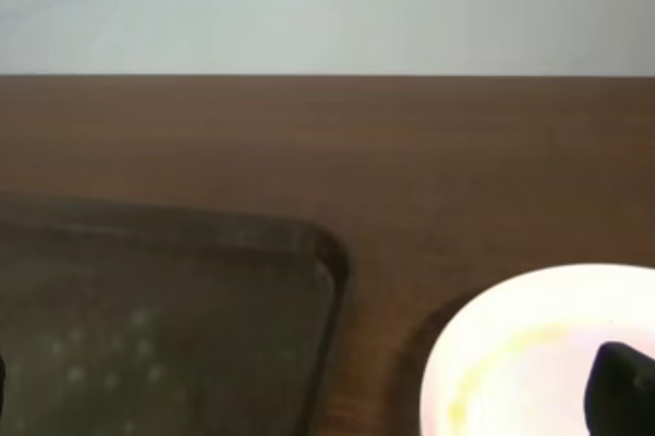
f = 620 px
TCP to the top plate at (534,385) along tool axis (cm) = 14.1
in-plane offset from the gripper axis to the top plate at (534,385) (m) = right 0.112 and down 0.148
